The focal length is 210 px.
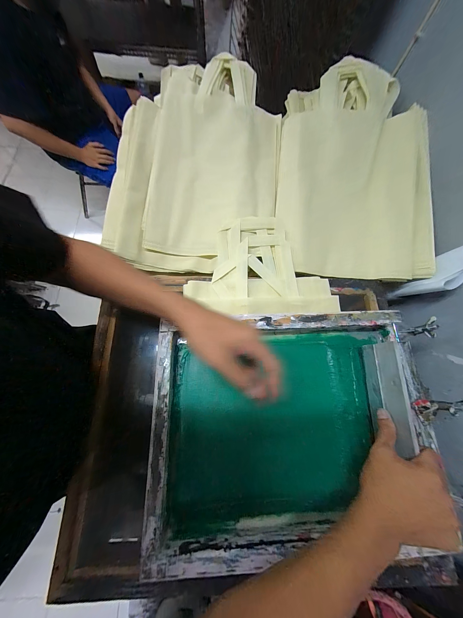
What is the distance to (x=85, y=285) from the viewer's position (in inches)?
12.72

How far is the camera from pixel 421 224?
1.546 ft

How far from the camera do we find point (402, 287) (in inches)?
19.19

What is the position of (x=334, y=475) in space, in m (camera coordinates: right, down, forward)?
(0.164, 0.266, 0.336)

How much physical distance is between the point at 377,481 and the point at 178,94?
2.804 feet

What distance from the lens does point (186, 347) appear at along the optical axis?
39.2 centimetres

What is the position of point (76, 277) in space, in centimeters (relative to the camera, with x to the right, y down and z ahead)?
(-23.2, -4.7, 31.6)

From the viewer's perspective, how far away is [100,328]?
40.9 cm

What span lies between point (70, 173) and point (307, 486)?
276.3 cm

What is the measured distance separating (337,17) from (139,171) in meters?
0.69

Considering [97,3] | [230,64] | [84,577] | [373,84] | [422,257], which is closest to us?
[84,577]

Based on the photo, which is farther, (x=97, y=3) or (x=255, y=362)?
(x=97, y=3)

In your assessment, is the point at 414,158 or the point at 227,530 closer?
the point at 227,530

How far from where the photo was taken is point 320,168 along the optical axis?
49.4cm

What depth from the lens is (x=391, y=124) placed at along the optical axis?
49.5 centimetres

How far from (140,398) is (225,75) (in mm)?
845

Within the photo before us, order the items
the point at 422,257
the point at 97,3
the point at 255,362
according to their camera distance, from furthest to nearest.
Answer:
1. the point at 97,3
2. the point at 422,257
3. the point at 255,362

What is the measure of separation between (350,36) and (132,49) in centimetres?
182.1

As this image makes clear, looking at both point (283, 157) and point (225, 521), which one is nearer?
point (225, 521)

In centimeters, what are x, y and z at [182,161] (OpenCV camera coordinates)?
(-11.8, -35.7, 50.9)

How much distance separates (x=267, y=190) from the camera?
0.49 metres

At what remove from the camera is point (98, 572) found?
0.30m

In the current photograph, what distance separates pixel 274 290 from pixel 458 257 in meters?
0.36
